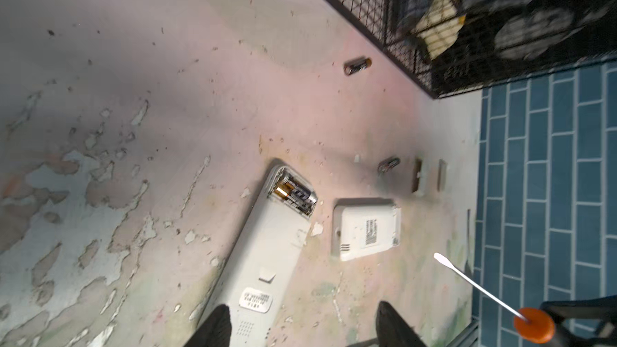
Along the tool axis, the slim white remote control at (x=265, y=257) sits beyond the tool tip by 7.4 cm.
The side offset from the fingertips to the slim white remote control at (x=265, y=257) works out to 2.5 cm to the left.
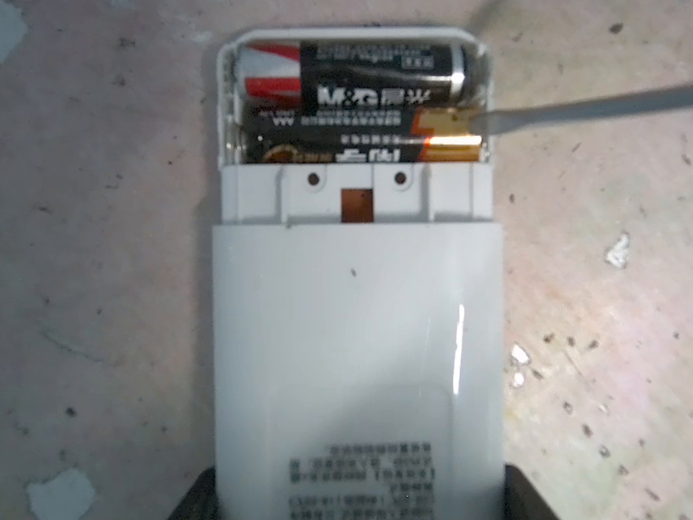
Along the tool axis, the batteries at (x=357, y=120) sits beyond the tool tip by 3.0 cm.
